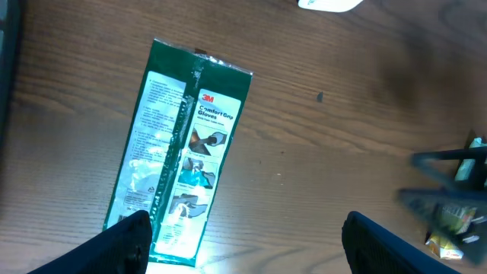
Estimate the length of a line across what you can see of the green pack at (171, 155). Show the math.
True size ≈ 13.3 cm
Opposite edges: (126, 142), (221, 171)
Size in pixels = sqrt((221 - 126)^2 + (171 - 142)^2) = 99 px
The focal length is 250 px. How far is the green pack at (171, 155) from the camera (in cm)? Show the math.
Distance = focal length * true size / size in pixels = 250 * 13.3 / 99 = 33.6 cm
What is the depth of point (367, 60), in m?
0.402
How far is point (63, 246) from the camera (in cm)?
33.2
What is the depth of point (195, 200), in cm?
35.2
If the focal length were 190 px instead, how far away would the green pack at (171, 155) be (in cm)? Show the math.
Distance = focal length * true size / size in pixels = 190 * 13.3 / 99 = 25.5 cm
